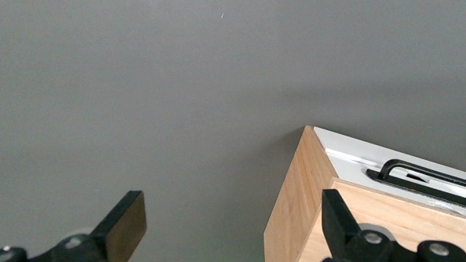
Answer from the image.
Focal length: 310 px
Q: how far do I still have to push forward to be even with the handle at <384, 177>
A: 25.9 cm
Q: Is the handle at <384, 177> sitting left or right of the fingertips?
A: right
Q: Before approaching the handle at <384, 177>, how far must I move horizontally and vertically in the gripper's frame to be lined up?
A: right by 19.6 cm, down by 7.8 cm
